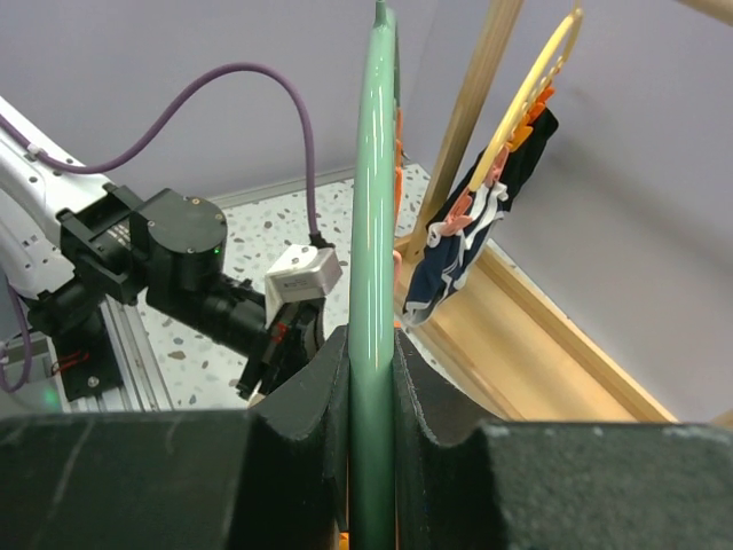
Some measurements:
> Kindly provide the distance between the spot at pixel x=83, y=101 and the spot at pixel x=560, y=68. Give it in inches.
29.6 in
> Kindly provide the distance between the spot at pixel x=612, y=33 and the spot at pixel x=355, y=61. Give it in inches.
18.9 in
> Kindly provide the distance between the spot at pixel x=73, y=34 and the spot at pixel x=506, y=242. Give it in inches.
32.7 in
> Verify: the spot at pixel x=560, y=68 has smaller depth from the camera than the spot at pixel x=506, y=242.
yes
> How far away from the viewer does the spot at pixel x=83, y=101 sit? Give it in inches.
27.9 in
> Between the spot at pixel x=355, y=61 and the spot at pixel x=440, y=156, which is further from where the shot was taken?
the spot at pixel x=355, y=61
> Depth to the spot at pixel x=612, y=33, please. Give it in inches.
26.0 in
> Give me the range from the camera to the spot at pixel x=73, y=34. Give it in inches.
25.2 in
